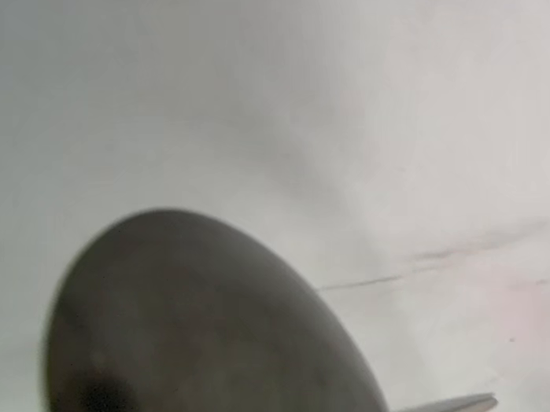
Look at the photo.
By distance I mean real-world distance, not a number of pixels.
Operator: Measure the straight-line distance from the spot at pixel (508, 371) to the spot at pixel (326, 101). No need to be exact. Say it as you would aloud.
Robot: twenty-five centimetres
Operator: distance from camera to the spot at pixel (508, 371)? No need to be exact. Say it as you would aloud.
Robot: thirty centimetres
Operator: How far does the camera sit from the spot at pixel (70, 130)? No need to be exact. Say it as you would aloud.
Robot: nine centimetres
